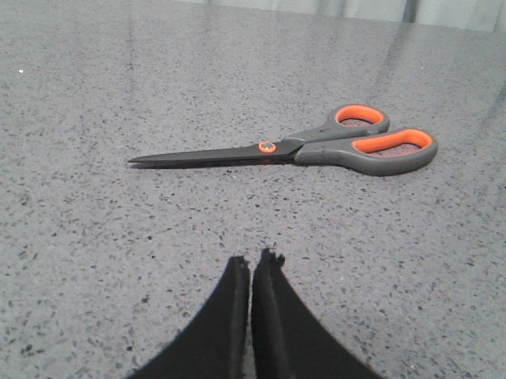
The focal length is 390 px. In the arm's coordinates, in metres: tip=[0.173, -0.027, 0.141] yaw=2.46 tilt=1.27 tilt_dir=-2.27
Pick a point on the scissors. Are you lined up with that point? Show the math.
Scissors: pixel (362, 146)
Going straight down, the gripper lands at: (240, 352)
Error right in the image: about 0.076 m
Error up in the image: about 0.141 m
Image right, in the arm's axes = (cos(yaw), sin(yaw)) = (cos(2.46), sin(2.46)) = (-0.777, 0.630)
Image up, in the arm's axes = (-sin(yaw), cos(yaw)) = (-0.630, -0.777)
Move = error right * image right + error up * image up = 0.076 * (-0.777, 0.630) + 0.141 * (-0.630, -0.777) = (-0.148, -0.062) m
Target = tip + move = (0.173, -0.027) + (-0.148, -0.062) = (0.025, -0.089) m
Length of the move = sqrt((-0.148)^2 + (-0.062)^2) = 0.160 m
Lined up (within 0.02 m)? 0.160 >= 0.02, so no
